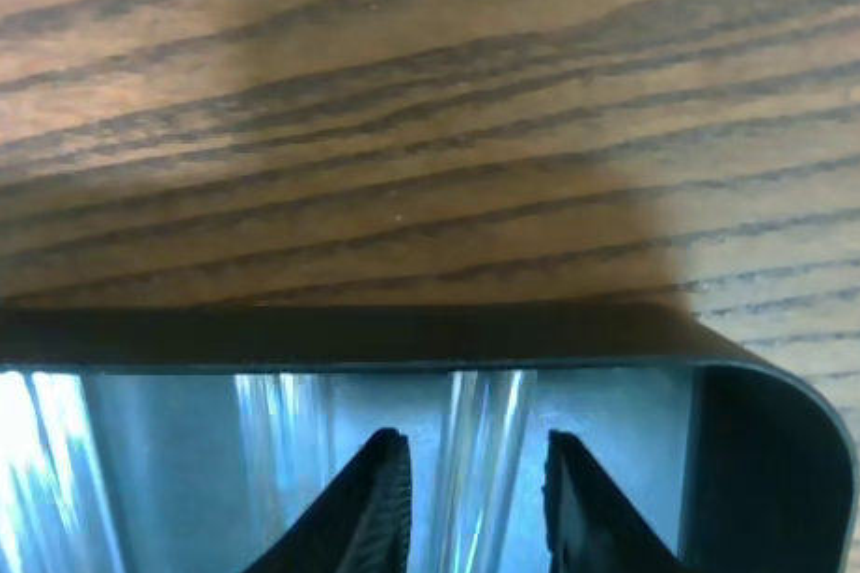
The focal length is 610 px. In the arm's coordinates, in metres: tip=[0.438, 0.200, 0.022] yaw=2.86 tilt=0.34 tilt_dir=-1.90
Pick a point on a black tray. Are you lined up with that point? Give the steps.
Black tray: pixel (776, 478)
Going straight down, the gripper lands at: (489, 375)
Error right in the picture ≈ 0.052 m
Error up in the picture ≈ -0.009 m
Picture right, in the arm's axes = (cos(yaw), sin(yaw)) = (cos(2.86), sin(2.86)) = (-0.961, 0.278)
Picture up, in the arm's axes = (-sin(yaw), cos(yaw)) = (-0.278, -0.961)
Move = error right × picture right + error up × picture up = 0.052 × (-0.961, 0.278) + (-0.009) × (-0.278, -0.961) = (-0.047, 0.023) m
Target = tip + move = (0.438, 0.200) + (-0.047, 0.023) = (0.391, 0.223) m
Length of the move = √((-0.047)² + 0.023²) = 0.052 m
Lined up (within 0.02 m)? 0.052 ≥ 0.02, so no
